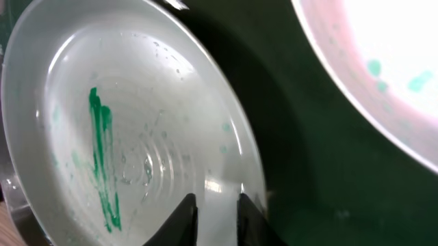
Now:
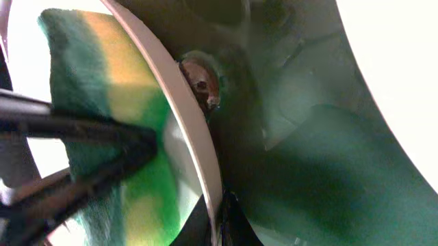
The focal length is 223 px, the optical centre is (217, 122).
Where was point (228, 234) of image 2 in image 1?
on the gripper
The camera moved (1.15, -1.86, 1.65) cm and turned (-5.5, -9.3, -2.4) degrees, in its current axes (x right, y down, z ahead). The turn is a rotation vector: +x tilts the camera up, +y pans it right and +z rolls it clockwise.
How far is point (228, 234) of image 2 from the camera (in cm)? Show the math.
In image 1: it moves with the camera, so can't triangulate
Estimated depth: about 6.2 cm
